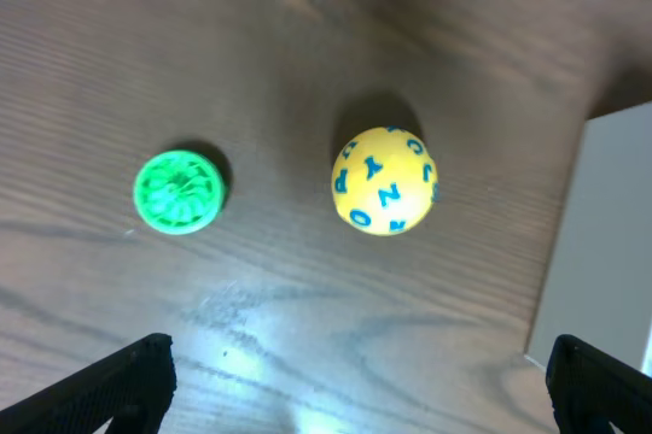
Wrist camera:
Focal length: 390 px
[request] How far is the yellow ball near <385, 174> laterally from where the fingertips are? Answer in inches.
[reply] Centering the tool tip on the yellow ball near <385, 174> calls for a sideways translation of 0.7 in to the right.
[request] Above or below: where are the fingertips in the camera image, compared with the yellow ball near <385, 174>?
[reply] The fingertips appear below the yellow ball near <385, 174> in the camera image.
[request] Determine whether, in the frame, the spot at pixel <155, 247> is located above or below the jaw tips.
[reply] In the frame, the spot at pixel <155, 247> is above the jaw tips.
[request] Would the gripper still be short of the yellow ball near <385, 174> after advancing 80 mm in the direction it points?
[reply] Yep.
